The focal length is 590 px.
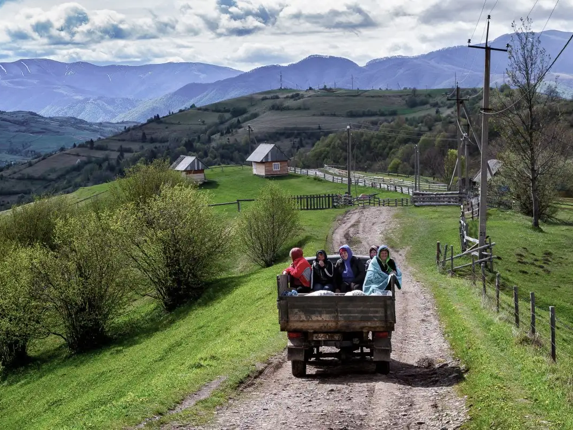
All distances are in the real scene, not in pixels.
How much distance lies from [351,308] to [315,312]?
86 cm

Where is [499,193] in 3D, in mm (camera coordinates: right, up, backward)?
(23482, 2334, -64507)

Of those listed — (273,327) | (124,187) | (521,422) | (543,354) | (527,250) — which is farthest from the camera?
(124,187)

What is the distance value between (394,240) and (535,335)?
26714 mm

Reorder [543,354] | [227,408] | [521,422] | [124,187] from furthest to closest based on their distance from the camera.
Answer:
1. [124,187]
2. [543,354]
3. [227,408]
4. [521,422]

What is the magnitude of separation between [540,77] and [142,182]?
39799 mm

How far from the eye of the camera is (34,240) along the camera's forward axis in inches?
2215

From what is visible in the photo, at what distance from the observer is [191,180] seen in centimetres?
7072

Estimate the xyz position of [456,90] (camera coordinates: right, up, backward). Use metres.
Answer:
(14.52, 10.68, -50.14)

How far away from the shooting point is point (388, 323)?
13615mm

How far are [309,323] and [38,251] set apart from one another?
30.0 metres

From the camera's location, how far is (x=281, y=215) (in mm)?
46911

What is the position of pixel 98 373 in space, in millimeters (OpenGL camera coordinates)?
(-10101, -8501, -31642)

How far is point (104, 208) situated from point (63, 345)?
19702mm

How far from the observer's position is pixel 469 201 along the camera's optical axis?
184ft

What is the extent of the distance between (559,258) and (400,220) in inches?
632

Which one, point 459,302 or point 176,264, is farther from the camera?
point 176,264

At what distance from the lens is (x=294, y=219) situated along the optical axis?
4747 centimetres

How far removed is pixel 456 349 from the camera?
55.3 ft

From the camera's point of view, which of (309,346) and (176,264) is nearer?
(309,346)

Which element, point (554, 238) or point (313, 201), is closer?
point (554, 238)

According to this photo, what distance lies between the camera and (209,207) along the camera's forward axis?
45892 mm

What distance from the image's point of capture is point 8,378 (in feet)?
126
